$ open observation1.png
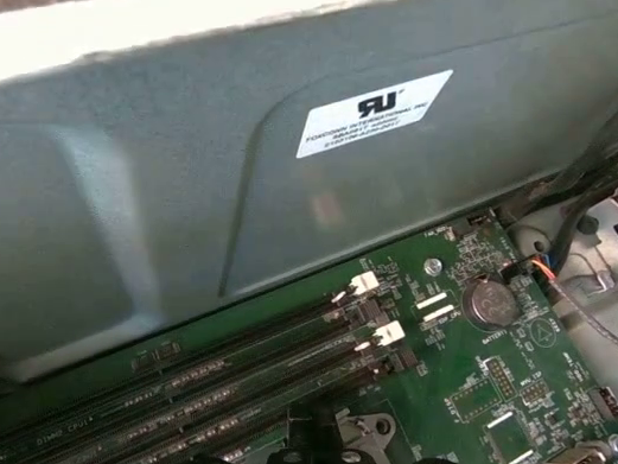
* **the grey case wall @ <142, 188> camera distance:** 76mm
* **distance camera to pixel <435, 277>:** 204mm
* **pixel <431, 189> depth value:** 163mm
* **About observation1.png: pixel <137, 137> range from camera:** 62mm
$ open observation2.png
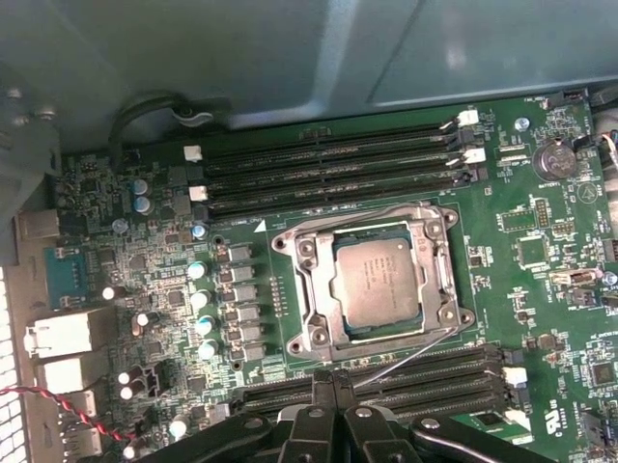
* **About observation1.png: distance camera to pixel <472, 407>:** 185mm
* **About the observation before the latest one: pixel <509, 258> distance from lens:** 217mm
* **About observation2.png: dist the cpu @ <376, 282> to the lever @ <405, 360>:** 46mm
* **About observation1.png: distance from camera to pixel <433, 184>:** 160mm
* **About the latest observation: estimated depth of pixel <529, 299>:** 212mm
